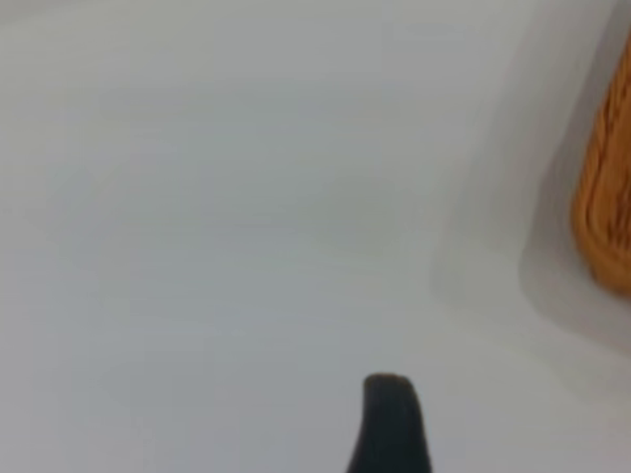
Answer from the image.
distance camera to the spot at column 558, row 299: 55cm.
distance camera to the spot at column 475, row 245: 57cm.
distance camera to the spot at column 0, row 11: 66cm.
